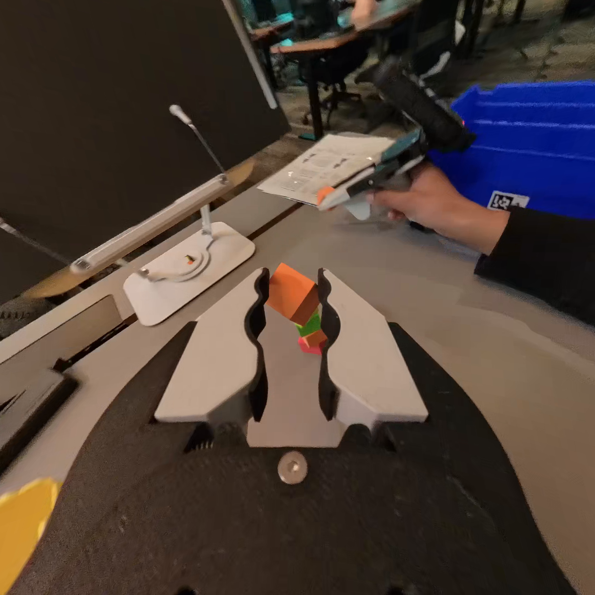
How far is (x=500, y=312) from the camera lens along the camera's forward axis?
0.927ft

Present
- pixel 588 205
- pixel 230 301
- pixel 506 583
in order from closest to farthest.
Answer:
pixel 506 583 < pixel 230 301 < pixel 588 205

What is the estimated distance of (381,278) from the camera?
0.350 meters

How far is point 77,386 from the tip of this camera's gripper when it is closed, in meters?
0.392

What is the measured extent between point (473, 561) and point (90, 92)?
1.366ft

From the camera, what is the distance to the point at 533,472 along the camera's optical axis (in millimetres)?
198

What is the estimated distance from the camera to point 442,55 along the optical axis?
5.796ft

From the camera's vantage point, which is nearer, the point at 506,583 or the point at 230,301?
the point at 506,583

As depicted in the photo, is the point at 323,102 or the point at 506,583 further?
the point at 323,102

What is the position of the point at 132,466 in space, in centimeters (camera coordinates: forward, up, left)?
(5.4, -3.6, 3.5)

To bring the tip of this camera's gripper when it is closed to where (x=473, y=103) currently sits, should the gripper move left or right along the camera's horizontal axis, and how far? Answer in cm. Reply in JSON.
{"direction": "right", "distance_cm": 31.1}

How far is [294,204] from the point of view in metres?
0.518

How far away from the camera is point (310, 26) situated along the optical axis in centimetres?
179.8

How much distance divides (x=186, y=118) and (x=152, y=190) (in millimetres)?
94

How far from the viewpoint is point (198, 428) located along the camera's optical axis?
61 millimetres

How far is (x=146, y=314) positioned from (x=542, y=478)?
497mm

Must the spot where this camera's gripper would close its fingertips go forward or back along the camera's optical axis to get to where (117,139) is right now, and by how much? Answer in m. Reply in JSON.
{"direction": "forward", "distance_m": 0.125}

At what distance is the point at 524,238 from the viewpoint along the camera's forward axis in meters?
0.262

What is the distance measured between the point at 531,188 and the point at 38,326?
2.606 ft

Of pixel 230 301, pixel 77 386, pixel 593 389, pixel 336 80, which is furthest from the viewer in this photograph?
pixel 336 80

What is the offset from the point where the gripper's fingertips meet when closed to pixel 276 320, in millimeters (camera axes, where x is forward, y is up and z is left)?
(193, -46, 29)

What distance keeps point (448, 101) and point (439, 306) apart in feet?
9.740

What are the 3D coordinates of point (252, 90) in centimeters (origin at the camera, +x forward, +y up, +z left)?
(33.7, 28.0, 6.1)

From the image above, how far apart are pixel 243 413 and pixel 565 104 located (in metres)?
0.604

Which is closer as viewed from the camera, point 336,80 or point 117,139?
point 117,139

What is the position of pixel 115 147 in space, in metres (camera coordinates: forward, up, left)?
(0.278, 0.168, 0.203)

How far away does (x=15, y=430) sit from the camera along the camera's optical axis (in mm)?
301
